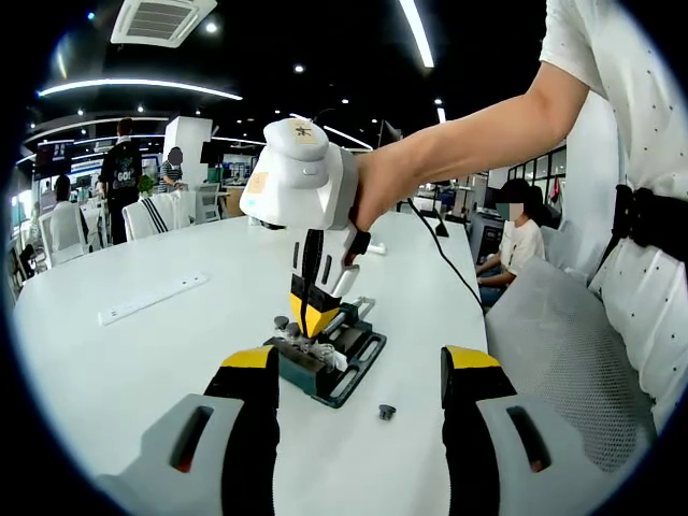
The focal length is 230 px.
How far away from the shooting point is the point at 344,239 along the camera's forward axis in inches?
6.64

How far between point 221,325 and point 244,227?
85.2 centimetres

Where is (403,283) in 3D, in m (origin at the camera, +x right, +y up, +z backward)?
(0.157, -0.093, -0.589)

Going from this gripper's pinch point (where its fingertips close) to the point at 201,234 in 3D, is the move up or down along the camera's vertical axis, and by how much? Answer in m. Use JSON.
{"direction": "up", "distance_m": 0.121}

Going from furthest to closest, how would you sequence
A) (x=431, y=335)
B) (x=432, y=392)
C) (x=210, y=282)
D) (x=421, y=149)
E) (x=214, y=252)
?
(x=214, y=252) > (x=210, y=282) > (x=431, y=335) > (x=432, y=392) > (x=421, y=149)

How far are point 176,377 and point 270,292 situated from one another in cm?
29.2

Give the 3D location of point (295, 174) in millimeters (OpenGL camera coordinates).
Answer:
(-28, 41, -117)

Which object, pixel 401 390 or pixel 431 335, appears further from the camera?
pixel 431 335

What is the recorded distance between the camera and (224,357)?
0.259 metres

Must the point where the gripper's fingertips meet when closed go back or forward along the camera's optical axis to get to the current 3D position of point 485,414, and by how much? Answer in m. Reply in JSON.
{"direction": "back", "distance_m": 0.070}

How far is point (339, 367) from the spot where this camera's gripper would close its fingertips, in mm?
148

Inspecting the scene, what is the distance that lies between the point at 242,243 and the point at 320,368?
28.06 inches

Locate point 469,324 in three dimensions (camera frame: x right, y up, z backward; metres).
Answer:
(0.260, -0.159, -0.403)

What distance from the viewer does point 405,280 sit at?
614 mm

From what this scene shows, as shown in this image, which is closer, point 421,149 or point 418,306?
point 421,149

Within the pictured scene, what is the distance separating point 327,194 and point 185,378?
0.288 metres

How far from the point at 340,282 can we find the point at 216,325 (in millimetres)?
281

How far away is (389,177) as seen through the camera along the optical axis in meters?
0.164

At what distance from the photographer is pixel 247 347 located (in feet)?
0.952

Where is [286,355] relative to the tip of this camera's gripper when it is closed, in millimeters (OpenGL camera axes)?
(-68, -59, -106)

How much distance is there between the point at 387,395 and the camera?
236 millimetres

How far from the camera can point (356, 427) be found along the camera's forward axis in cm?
18.6

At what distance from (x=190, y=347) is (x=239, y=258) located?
1.381 feet

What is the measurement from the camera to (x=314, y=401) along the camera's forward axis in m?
0.218

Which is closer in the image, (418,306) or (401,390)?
(401,390)

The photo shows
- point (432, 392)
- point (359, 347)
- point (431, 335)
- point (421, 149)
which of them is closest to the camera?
point (421, 149)

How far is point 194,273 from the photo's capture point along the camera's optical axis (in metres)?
0.494
